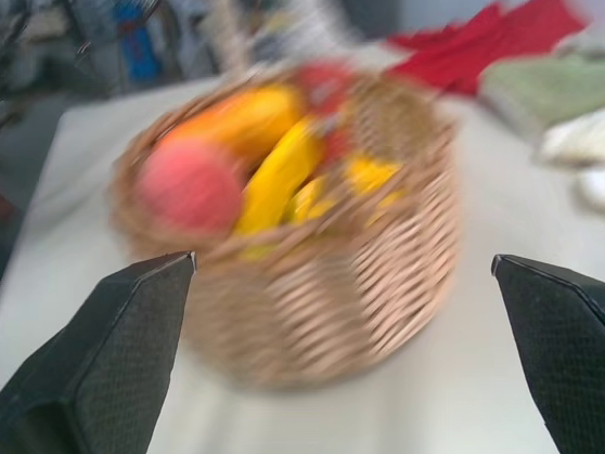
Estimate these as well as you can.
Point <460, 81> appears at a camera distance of 48.3 cm.
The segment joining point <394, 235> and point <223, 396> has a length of 12.8 cm.
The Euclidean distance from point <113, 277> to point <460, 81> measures 49.1 cm.
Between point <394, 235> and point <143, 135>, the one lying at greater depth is point <143, 135>.
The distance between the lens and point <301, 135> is 28.2 cm.
